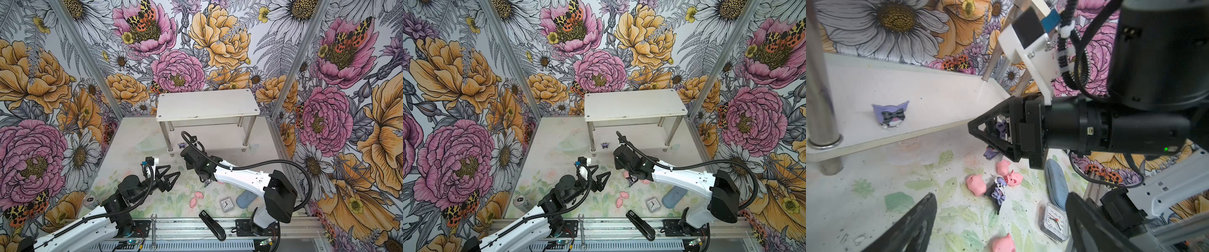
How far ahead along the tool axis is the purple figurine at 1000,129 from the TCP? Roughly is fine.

About 104 mm

